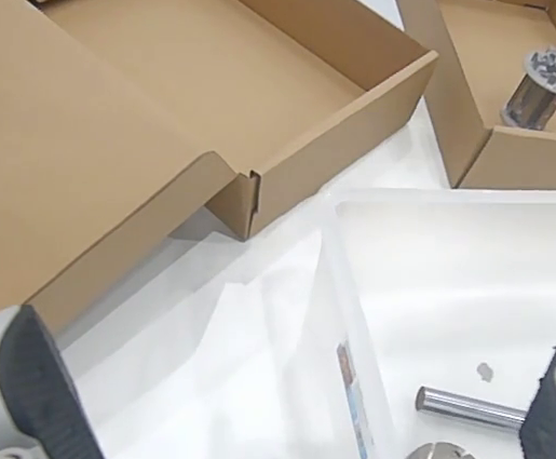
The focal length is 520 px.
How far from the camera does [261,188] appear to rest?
1.079 ft

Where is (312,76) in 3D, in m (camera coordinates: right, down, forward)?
(0.030, -0.133, 0.484)

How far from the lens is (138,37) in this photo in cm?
48.6

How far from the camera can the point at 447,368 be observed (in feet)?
1.09

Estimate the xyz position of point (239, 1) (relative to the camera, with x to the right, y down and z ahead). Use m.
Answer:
(-0.038, -0.215, 0.535)

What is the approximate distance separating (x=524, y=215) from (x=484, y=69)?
11.26 inches

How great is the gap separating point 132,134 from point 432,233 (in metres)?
0.19

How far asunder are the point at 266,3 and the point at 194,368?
0.36m

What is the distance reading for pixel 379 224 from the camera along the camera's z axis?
0.30m

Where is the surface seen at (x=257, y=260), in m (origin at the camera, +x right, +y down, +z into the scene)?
(-0.014, 0.022, 0.355)

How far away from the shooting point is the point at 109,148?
1.003ft

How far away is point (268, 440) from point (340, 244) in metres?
0.12

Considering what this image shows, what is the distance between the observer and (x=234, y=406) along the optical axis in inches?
11.37

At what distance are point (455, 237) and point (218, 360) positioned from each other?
16.2 centimetres

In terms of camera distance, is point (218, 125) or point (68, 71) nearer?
point (68, 71)

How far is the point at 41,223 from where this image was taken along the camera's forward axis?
0.28 meters

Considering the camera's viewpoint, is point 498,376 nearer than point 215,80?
Yes

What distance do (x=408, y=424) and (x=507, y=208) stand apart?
0.460ft

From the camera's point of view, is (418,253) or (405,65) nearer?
(418,253)

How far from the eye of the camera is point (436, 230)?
1.024 ft

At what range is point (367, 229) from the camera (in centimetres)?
29.8
